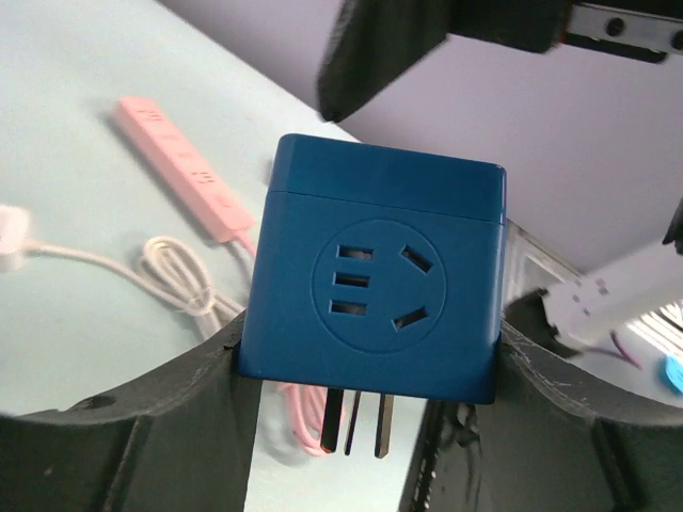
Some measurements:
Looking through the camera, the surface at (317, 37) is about twenty-seven inches away.
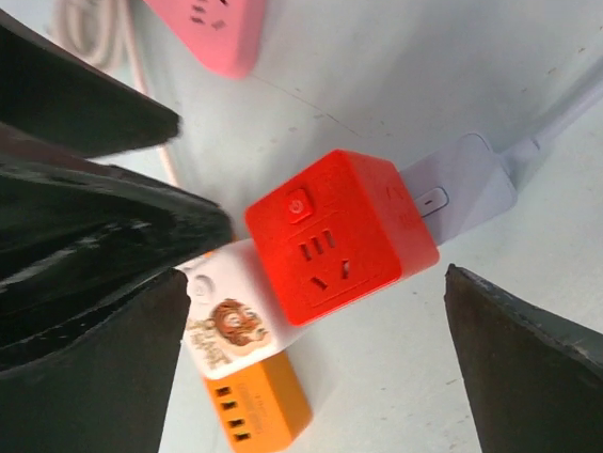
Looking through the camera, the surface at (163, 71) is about thirteen inches away.
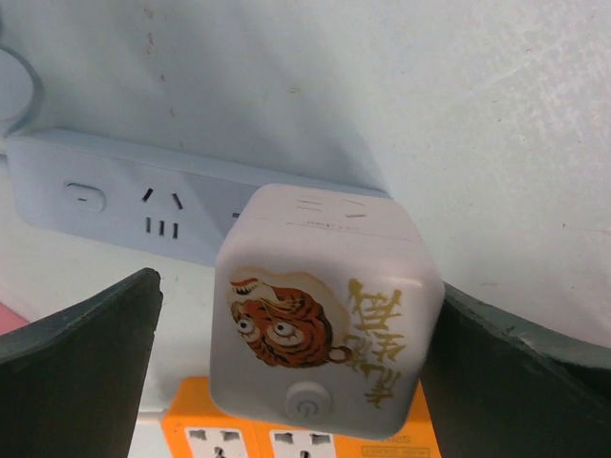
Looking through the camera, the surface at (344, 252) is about four inches away.
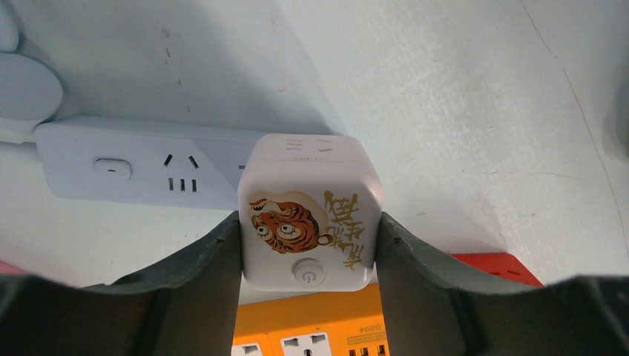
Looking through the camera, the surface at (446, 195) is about nine inches away.
